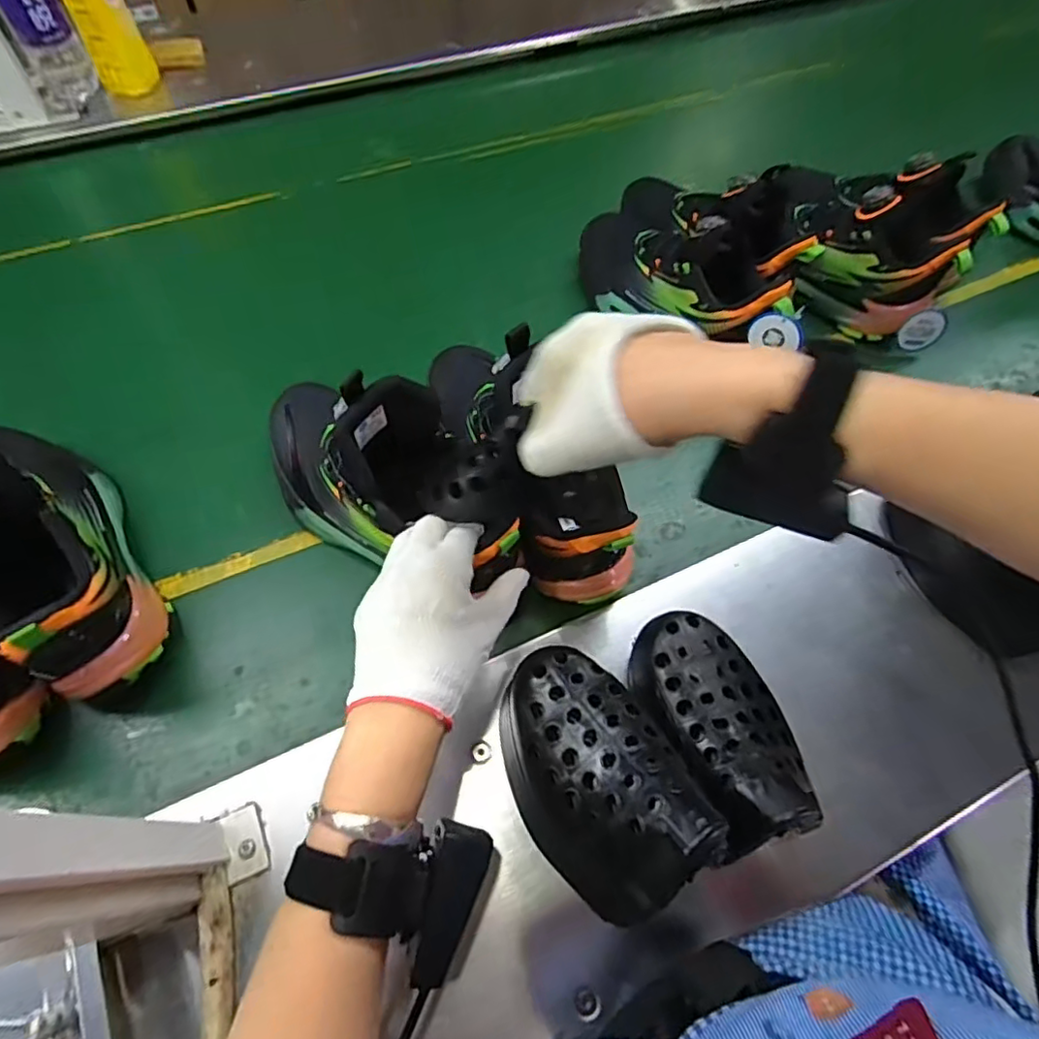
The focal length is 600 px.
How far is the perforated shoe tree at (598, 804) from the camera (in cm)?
35.1
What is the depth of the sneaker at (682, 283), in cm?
60.7
